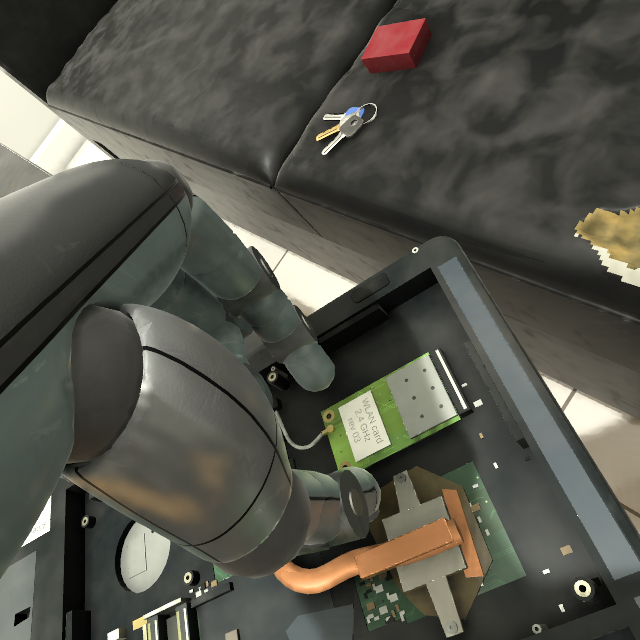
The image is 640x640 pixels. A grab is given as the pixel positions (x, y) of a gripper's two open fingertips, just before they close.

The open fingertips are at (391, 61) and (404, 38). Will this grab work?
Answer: No

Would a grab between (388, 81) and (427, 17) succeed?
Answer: Yes

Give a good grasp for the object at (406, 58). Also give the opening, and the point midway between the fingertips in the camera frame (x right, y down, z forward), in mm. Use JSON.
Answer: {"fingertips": [[370, 85], [408, 19]], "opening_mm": 85, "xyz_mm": [71, -272, 546]}

